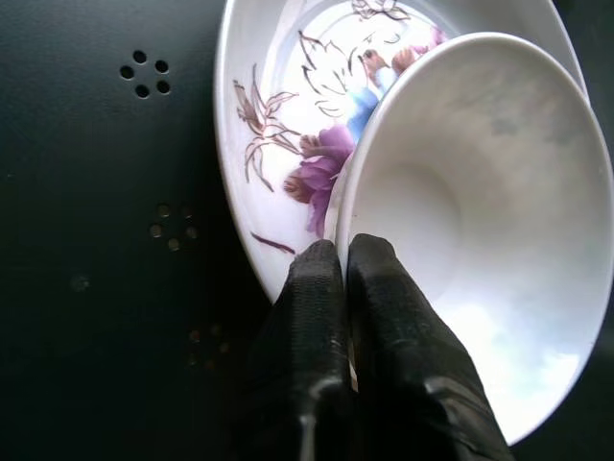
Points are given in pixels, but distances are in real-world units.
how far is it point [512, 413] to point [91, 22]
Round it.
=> My estimate is 0.19 m.
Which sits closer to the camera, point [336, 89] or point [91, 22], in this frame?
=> Should be point [91, 22].
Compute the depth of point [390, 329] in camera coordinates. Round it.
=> Depth: 0.06 m.
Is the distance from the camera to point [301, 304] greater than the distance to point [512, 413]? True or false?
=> false
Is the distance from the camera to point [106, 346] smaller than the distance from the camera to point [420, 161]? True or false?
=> true
